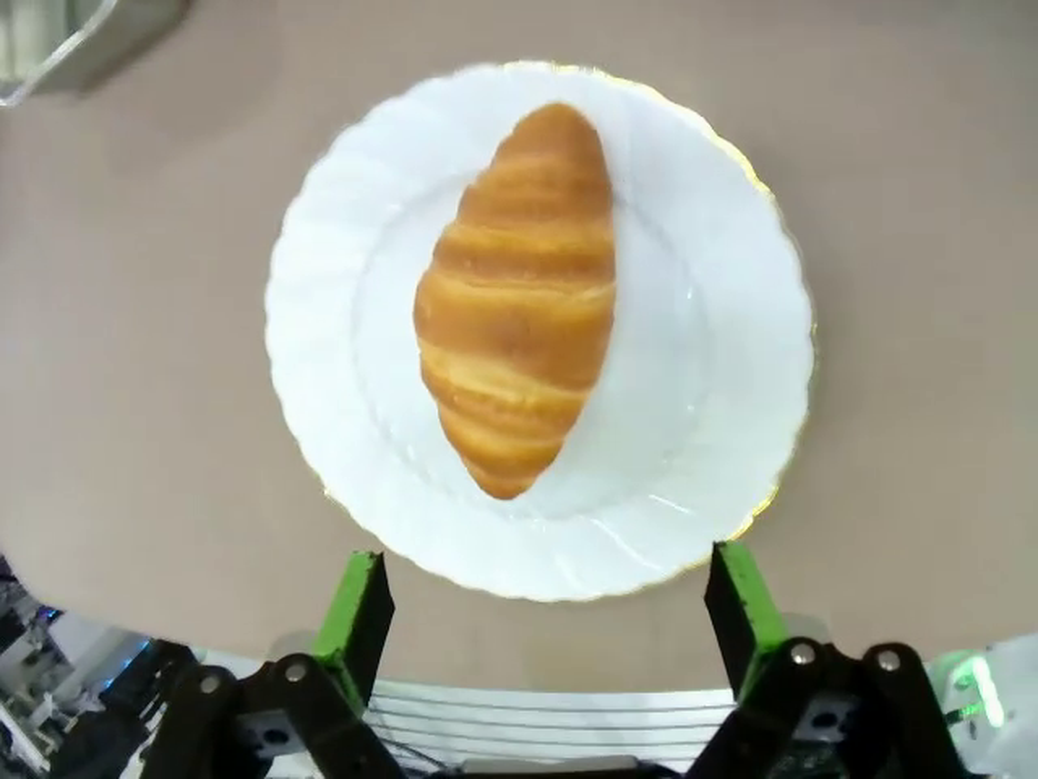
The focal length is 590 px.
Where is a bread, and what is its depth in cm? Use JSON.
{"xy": [516, 291], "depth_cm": 17.3}
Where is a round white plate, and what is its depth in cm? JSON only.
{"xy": [683, 438], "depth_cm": 22.1}
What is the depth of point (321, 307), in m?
0.22
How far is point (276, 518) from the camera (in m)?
0.29
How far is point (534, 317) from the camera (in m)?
0.17
